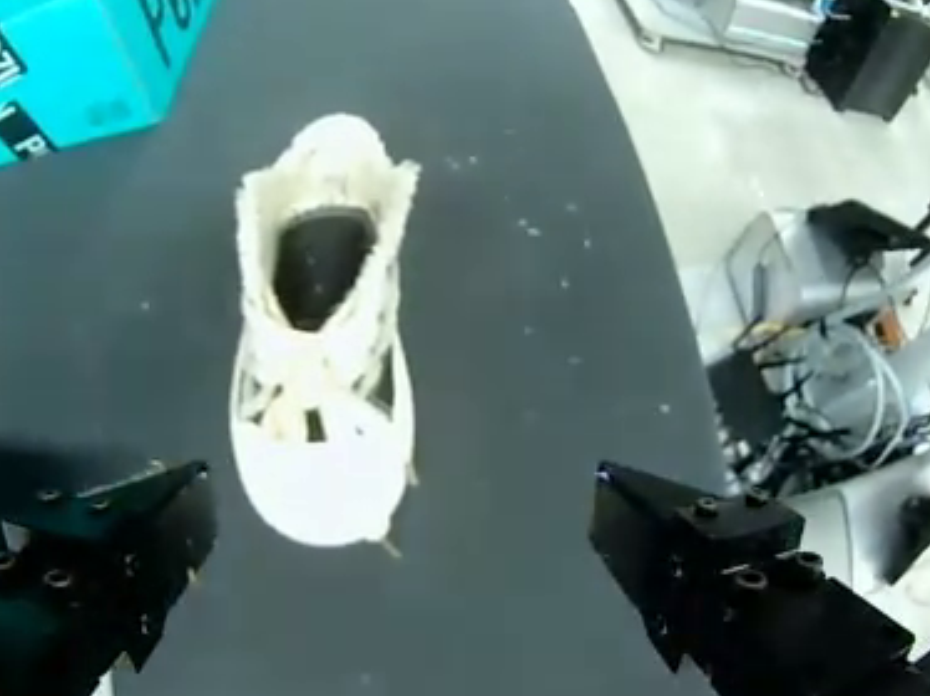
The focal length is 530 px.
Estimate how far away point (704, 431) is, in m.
0.278
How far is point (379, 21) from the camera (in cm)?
48.9
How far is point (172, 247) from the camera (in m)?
0.361
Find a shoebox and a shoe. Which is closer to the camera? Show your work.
Shoebox: pixel (68, 50), depth ≈ 33.5 cm
Shoe: pixel (322, 389), depth ≈ 23.0 cm
Depths: 23.0 < 33.5
Closer to the camera: shoe
